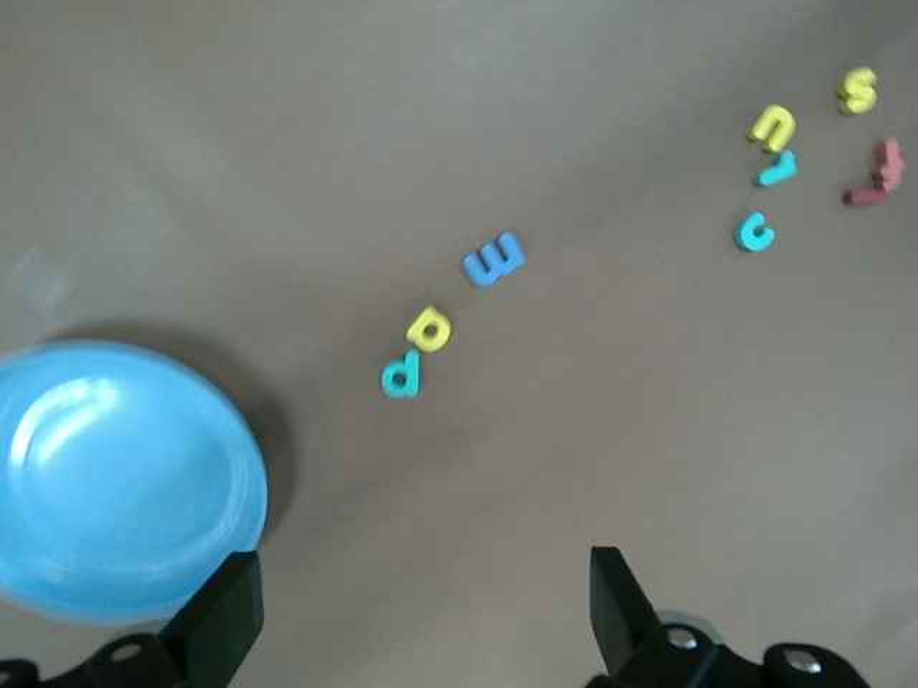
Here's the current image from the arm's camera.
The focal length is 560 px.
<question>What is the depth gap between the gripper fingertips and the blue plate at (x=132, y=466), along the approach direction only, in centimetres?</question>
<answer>About 20.8 cm along the axis.</answer>
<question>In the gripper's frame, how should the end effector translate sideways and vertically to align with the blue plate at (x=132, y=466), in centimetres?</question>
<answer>It's 21.5 cm left and 3.5 cm down.</answer>
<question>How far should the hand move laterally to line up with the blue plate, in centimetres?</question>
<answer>Estimate: 21.5 cm left.</answer>
